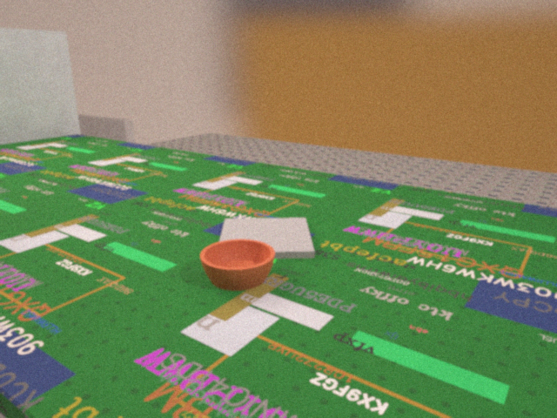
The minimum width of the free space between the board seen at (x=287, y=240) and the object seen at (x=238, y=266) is 1.3 centimeters.
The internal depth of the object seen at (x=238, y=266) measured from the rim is 2.4 centimeters.
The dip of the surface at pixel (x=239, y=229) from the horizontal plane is 0°.
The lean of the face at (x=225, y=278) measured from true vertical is 17°.
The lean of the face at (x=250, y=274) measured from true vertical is 14°.
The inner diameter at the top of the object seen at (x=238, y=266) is 7.9 centimeters.
